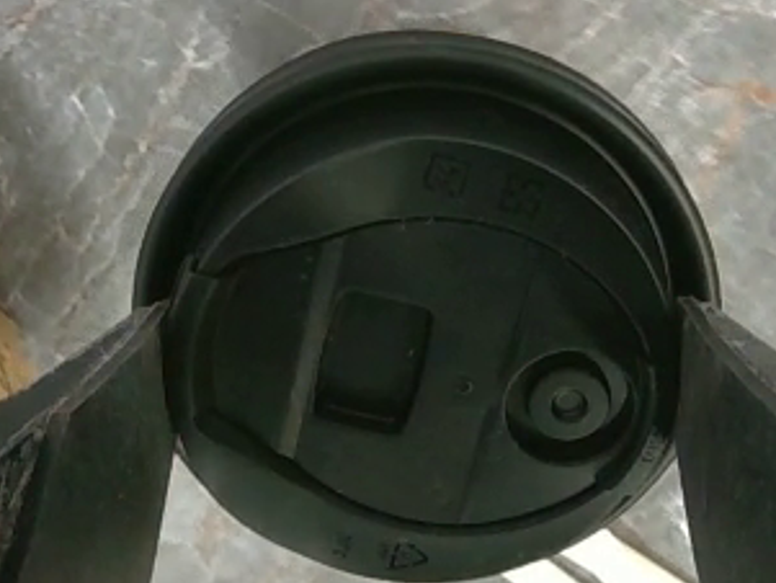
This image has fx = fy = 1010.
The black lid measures 8 cm across.
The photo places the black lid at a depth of 14 cm.
